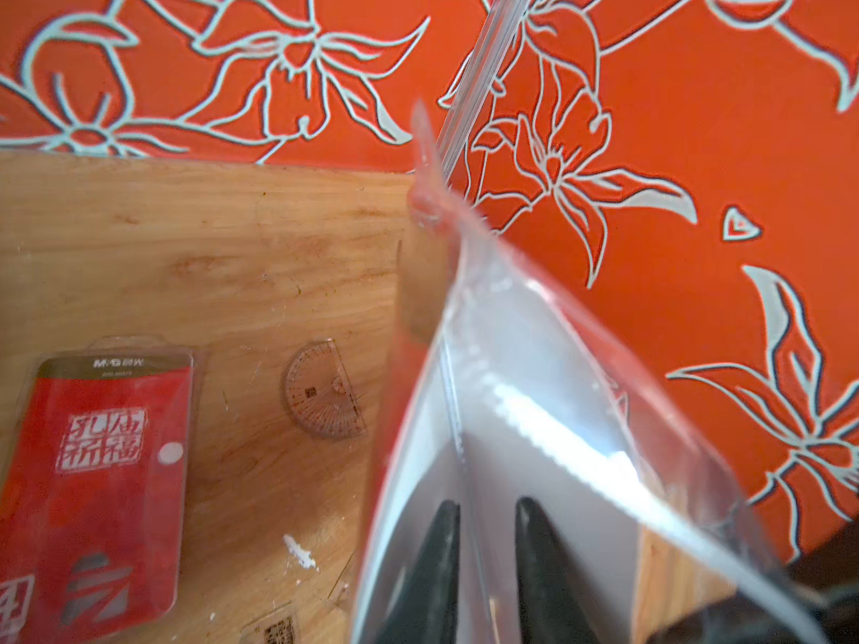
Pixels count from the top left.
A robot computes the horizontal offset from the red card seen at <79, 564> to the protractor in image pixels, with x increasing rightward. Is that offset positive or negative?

Positive

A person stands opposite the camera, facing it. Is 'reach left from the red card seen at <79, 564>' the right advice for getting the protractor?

Yes

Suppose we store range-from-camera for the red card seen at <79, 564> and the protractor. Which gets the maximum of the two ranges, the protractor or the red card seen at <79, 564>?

The protractor

